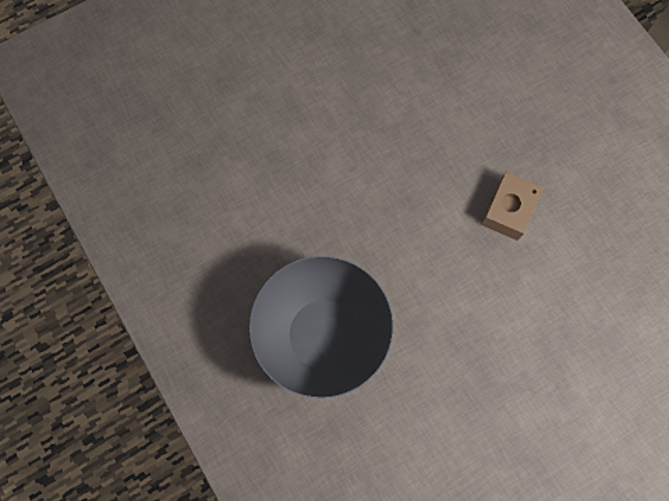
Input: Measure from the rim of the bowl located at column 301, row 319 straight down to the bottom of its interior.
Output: ~7.4 centimetres
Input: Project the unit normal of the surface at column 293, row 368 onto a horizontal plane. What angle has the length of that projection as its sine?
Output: ~47 degrees
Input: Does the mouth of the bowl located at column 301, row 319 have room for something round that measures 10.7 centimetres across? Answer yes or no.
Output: yes
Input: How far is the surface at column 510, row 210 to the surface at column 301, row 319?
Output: ~30.3 centimetres
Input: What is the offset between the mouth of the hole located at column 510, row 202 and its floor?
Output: ~1.1 centimetres
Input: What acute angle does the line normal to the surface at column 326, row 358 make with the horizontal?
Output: ~90 degrees
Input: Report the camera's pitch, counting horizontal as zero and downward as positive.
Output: ~74 degrees
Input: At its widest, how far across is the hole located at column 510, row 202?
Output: ~2.6 centimetres
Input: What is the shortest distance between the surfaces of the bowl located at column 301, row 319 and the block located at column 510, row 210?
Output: ~17.4 centimetres
